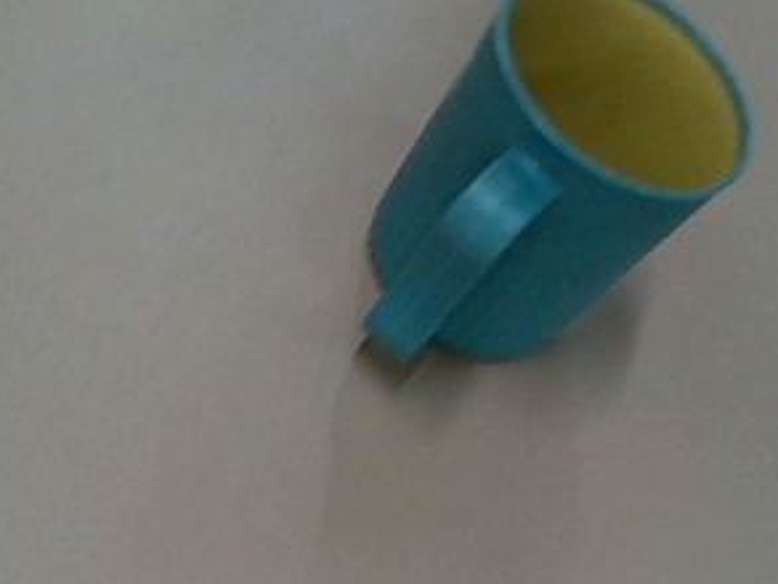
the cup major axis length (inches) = 4.5
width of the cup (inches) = 2.7
